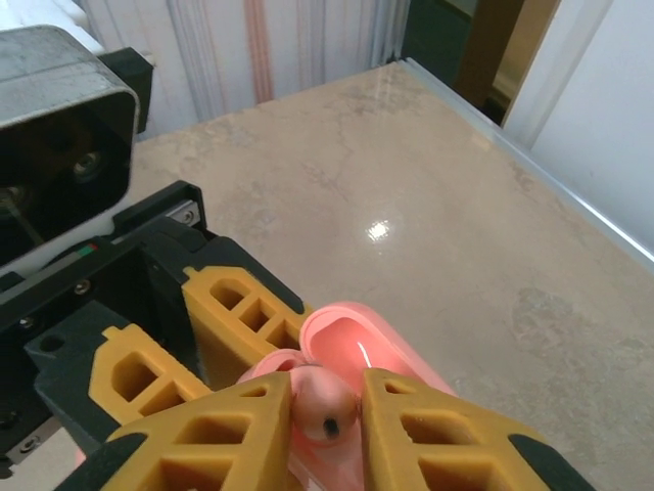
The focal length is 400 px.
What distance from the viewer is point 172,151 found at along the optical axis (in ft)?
1.86

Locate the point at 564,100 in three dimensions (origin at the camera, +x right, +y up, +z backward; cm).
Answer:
(35.0, 20.7, -58.1)

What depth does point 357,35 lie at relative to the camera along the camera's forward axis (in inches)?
28.07

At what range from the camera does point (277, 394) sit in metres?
0.08

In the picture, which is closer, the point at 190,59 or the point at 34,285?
the point at 34,285

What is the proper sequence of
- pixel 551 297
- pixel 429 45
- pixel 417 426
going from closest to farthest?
pixel 417 426
pixel 551 297
pixel 429 45

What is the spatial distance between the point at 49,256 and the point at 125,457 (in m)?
0.09

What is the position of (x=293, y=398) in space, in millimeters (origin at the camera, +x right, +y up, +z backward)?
(-7, -34, -87)

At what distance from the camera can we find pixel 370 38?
729 millimetres

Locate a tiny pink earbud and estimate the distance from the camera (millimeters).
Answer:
(325, 403), 85 millimeters

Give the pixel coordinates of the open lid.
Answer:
(358,343)

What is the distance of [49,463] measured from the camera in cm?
33.6

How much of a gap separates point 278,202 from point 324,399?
1.450ft

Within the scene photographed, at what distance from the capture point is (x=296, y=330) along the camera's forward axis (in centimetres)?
12.9

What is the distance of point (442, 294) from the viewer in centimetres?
43.8

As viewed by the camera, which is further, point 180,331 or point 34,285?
point 180,331

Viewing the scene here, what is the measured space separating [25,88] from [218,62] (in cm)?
61.6

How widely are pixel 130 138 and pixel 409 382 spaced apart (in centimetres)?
8.4

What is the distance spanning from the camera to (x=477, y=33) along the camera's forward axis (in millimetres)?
1523
